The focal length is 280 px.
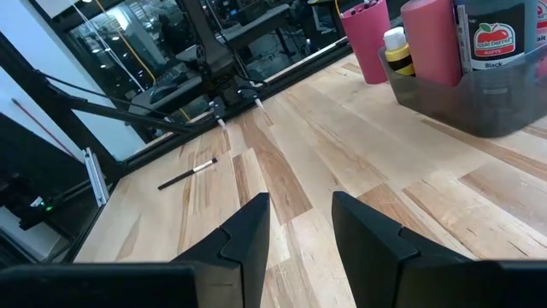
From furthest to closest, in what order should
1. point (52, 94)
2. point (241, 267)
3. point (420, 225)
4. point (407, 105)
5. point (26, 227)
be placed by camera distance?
1. point (26, 227)
2. point (52, 94)
3. point (407, 105)
4. point (420, 225)
5. point (241, 267)

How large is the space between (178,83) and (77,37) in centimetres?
309.6

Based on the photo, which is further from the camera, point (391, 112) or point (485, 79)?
point (391, 112)

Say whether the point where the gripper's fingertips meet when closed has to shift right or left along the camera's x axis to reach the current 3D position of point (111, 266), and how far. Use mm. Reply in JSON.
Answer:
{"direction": "left", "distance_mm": 32}

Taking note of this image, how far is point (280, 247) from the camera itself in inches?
11.69

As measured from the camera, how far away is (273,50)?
407.1cm

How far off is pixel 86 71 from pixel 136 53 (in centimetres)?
62.1

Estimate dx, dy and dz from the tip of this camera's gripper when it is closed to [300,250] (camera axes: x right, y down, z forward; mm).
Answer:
(10, 78, 174)

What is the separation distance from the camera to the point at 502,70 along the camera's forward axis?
0.818 ft

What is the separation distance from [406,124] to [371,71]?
0.171 metres

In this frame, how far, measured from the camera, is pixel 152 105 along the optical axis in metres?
1.088

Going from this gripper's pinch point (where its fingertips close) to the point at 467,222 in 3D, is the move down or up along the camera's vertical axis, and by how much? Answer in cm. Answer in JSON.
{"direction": "down", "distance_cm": 3.7}

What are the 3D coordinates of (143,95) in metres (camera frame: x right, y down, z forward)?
(-0.601, -0.264, 1.207)

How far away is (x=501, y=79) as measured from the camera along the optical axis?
25.4 cm

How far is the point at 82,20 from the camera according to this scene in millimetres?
3253

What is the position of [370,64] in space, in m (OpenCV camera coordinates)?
(0.162, -0.164, 0.497)

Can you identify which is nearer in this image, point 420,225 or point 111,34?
point 420,225

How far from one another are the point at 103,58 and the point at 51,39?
51.4 centimetres

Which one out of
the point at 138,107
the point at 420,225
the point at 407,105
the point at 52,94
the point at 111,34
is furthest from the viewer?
the point at 111,34

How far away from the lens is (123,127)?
3.243 meters

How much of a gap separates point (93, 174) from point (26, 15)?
3624 millimetres

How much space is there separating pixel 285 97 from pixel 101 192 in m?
0.492

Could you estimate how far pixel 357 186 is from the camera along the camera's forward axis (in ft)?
1.056

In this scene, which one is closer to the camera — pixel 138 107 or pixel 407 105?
pixel 407 105

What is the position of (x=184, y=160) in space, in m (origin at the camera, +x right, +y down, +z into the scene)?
(-0.222, 0.011, 0.640)

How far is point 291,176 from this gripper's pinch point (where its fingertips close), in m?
0.287

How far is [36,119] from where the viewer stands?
329.7 centimetres
